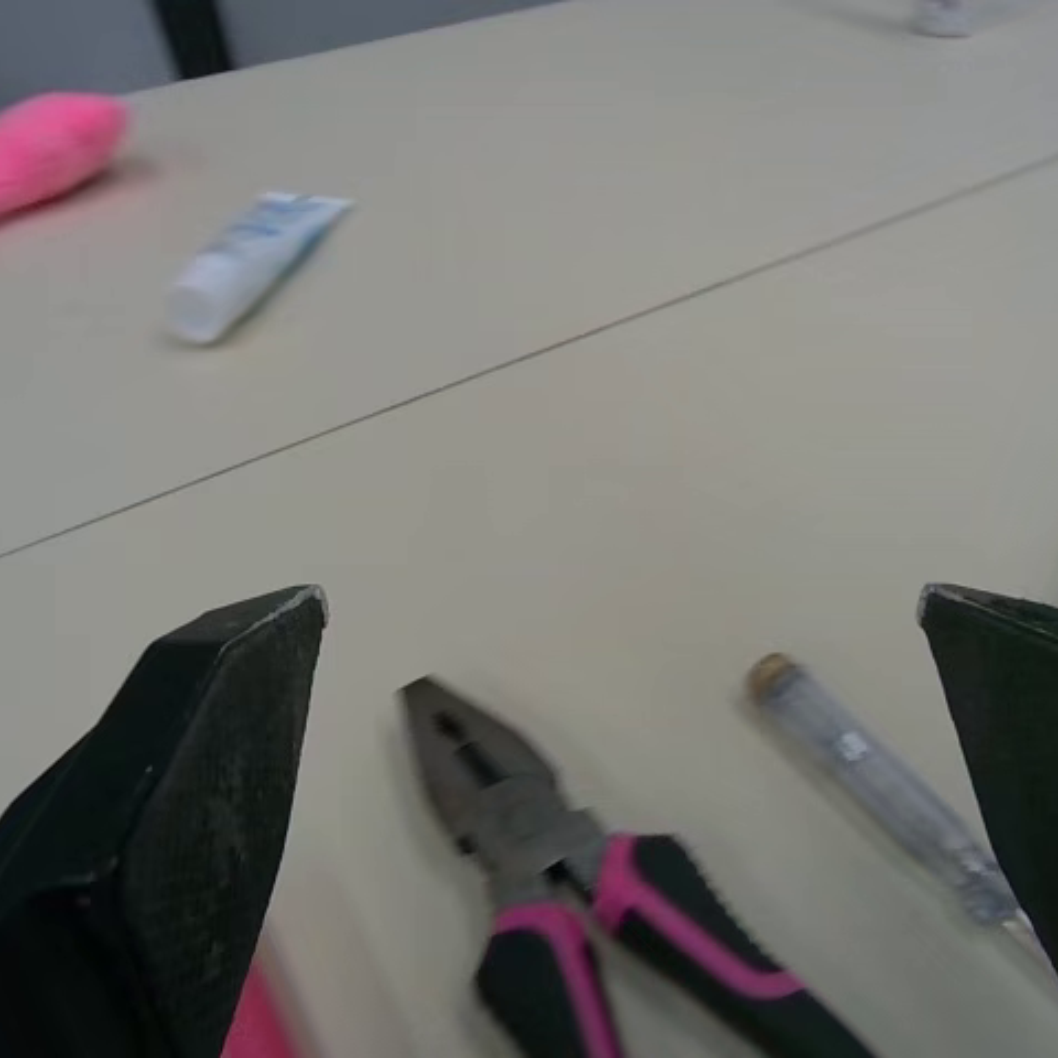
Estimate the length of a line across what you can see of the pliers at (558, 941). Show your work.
Real size: about 4.6 cm
Opposite edges: (487, 1006), (674, 838)
Apparent size = sqrt((674 - 487)^2 + (1006 - 838)^2) = 251 px
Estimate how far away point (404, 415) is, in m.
0.310
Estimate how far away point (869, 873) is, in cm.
17.8
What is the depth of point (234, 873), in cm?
7.2
